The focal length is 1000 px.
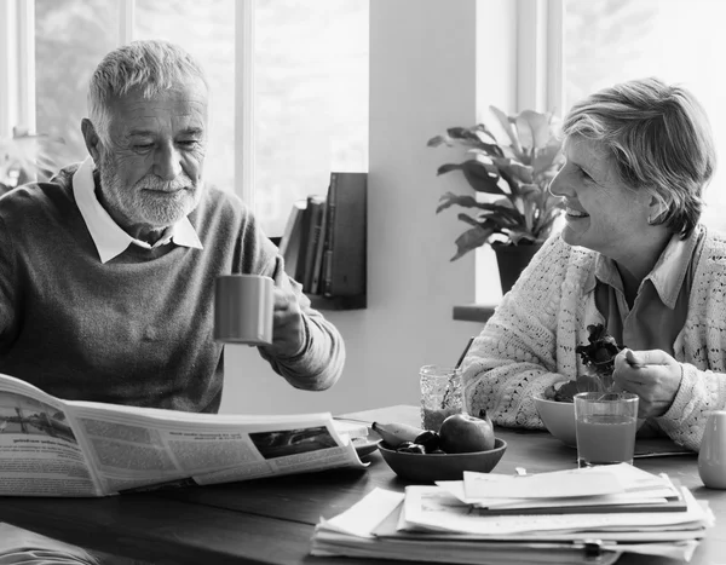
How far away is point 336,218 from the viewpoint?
3557mm

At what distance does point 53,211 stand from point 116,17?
10.2 feet

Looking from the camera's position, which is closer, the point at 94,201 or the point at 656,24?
the point at 94,201

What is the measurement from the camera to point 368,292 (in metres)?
3.63

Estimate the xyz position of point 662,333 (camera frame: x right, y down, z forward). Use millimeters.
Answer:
(582, 99, 1934)

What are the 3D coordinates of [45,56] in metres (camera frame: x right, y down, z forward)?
(-1.65, -1.17, 5.17)

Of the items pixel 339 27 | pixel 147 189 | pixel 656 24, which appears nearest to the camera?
pixel 147 189

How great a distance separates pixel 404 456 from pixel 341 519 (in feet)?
0.90

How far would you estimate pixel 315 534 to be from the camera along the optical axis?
42.5 inches

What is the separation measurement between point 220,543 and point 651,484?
0.50 meters

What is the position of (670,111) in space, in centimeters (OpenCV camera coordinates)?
(60, -33, 194)

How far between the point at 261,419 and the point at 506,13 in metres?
2.42

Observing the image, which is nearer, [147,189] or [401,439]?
[401,439]

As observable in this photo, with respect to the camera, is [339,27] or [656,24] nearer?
[656,24]

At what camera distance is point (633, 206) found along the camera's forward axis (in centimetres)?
198

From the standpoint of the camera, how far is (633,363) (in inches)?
62.9

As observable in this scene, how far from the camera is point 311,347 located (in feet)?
6.02

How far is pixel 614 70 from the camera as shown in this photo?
126 inches

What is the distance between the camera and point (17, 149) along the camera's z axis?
4.69 metres

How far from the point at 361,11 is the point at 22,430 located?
287cm

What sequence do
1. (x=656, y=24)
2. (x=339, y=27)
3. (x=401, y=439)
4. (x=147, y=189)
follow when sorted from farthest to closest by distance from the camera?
(x=339, y=27), (x=656, y=24), (x=147, y=189), (x=401, y=439)

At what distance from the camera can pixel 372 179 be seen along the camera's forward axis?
3590 mm

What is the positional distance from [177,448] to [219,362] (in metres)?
0.77
